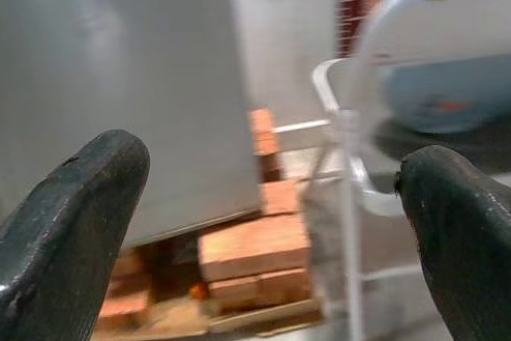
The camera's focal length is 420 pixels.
Does the bricks measure less than 2 inches from side to side? Return a boolean. false
Tell me the actual length of the bricks. Report lengths in inches. 8.3
